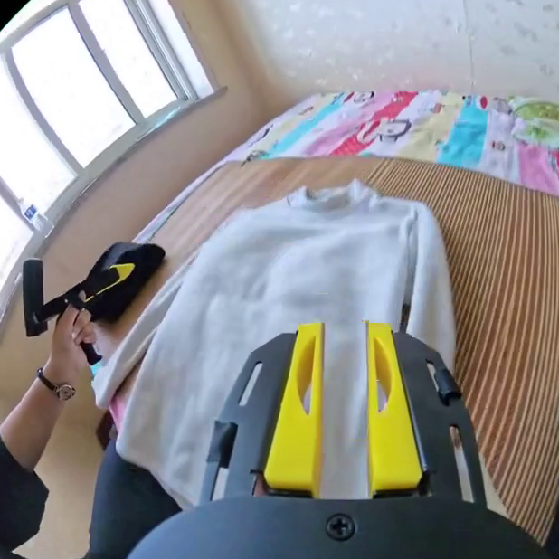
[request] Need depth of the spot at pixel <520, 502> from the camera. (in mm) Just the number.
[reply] 110
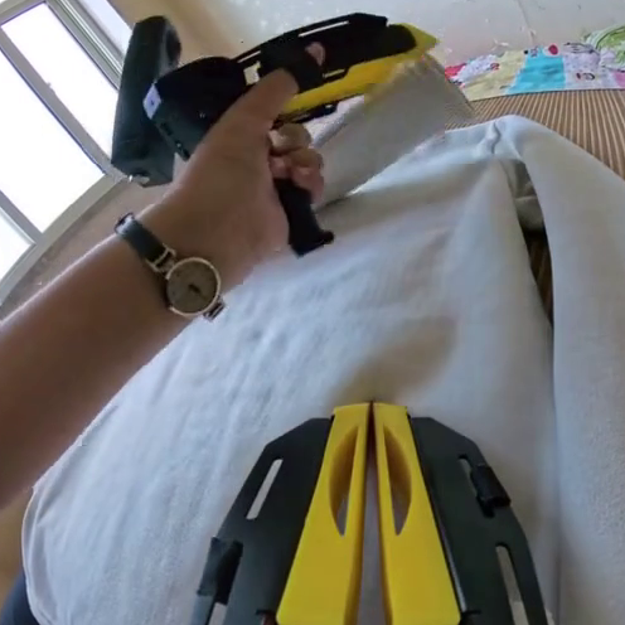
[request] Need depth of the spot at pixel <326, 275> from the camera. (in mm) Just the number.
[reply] 257
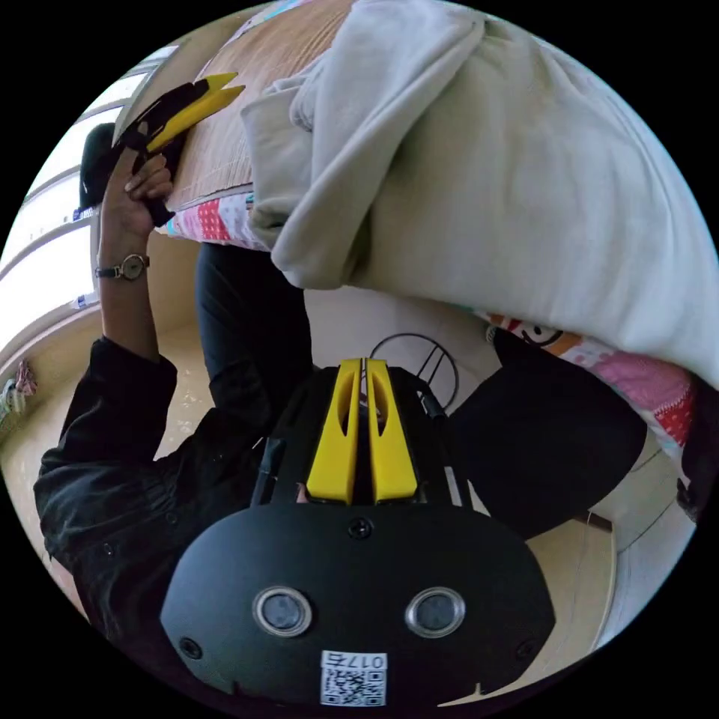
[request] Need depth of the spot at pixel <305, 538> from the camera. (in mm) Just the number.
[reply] 41
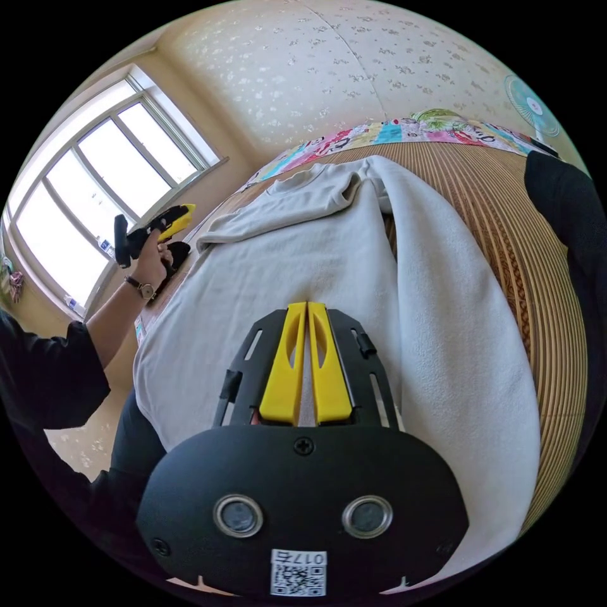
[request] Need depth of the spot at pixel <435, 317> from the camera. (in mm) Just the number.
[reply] 92
